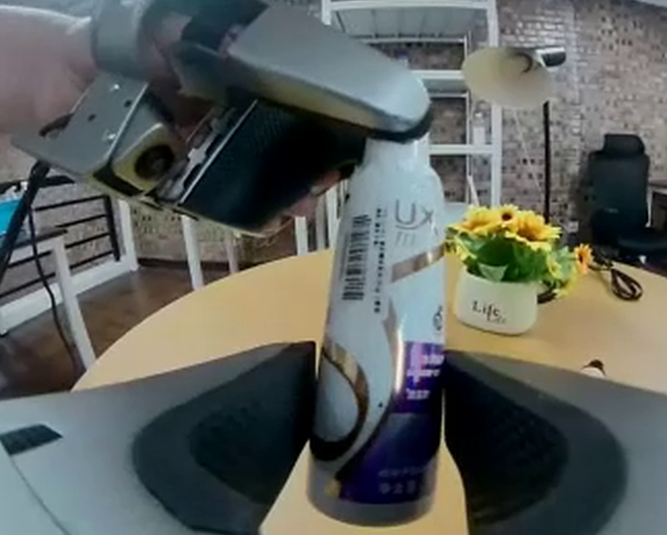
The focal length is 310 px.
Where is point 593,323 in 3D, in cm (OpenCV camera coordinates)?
(38.5, 10.6, 38.2)

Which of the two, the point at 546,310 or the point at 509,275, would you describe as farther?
the point at 546,310

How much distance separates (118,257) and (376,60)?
3602mm

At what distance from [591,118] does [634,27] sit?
100.4 cm

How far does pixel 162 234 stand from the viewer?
2921 mm

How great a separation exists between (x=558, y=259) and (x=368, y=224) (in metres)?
0.36

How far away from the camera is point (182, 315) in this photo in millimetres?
551

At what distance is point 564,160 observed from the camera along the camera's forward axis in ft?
6.32

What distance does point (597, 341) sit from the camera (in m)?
0.34

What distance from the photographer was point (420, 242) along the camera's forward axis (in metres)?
0.10

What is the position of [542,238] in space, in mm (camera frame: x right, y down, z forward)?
(266, -27, 346)

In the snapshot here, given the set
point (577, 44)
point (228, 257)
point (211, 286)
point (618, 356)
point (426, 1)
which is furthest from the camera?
point (228, 257)

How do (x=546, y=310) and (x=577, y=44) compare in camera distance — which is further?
(x=577, y=44)

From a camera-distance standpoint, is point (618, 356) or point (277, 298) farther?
point (277, 298)

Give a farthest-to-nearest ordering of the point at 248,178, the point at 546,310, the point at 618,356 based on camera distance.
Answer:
the point at 546,310 → the point at 618,356 → the point at 248,178

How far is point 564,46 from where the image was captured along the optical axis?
5.237ft

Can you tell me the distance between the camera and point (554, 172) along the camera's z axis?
6.495 ft

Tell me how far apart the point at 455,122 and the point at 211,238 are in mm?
2317

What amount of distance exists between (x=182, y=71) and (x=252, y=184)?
0.06 metres

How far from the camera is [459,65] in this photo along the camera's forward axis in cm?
185.6

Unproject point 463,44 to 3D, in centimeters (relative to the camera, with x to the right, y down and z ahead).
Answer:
(94.0, -163.2, 177.5)

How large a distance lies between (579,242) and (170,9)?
9.571 ft

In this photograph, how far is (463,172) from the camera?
214.1cm
